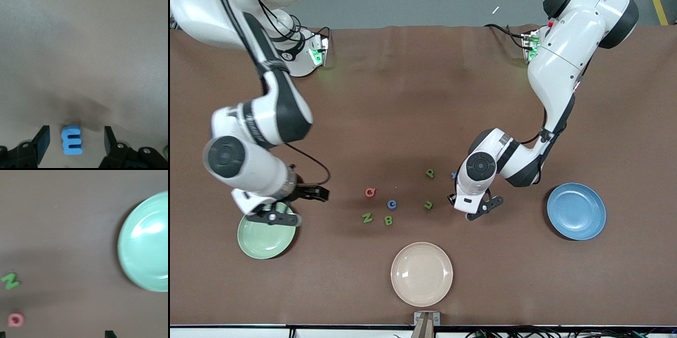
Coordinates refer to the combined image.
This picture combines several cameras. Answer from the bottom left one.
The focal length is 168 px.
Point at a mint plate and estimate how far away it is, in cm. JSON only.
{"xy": [163, 242], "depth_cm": 34.9}
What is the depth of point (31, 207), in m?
0.344
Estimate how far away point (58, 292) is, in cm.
37.6
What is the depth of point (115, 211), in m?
0.344
